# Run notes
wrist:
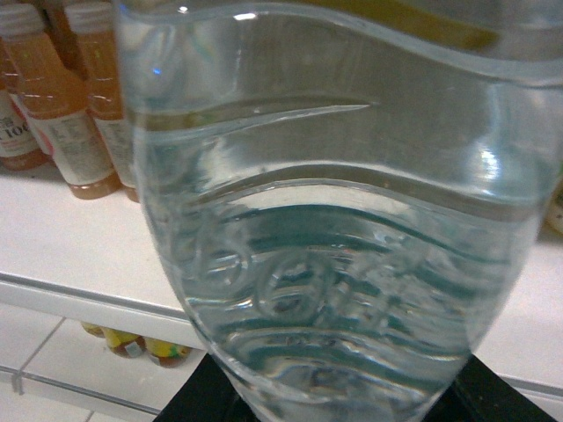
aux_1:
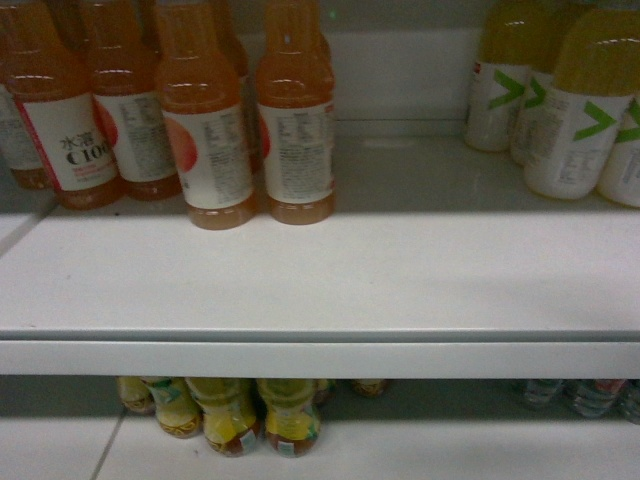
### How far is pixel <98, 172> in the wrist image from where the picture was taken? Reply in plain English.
From the lens, pixel <98, 172> in the wrist image is about 41.7 centimeters away.

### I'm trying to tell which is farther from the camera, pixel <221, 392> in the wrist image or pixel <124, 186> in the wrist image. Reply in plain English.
When pixel <221, 392> in the wrist image and pixel <124, 186> in the wrist image are compared by camera distance, the farther is pixel <124, 186> in the wrist image.

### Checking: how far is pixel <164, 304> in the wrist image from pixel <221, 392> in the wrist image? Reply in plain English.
Pixel <164, 304> in the wrist image and pixel <221, 392> in the wrist image are 26.5 centimeters apart.

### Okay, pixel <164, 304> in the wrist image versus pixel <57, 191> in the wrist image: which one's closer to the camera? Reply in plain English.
From the camera's viewpoint, the closer of pixel <164, 304> in the wrist image and pixel <57, 191> in the wrist image is pixel <164, 304> in the wrist image.

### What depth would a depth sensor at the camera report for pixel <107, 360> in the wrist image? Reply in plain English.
Relative to the camera, pixel <107, 360> in the wrist image sits at a depth of 57.8 centimeters.

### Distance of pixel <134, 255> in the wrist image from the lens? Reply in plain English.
Pixel <134, 255> in the wrist image appears at a camera distance of 35.8 centimeters.

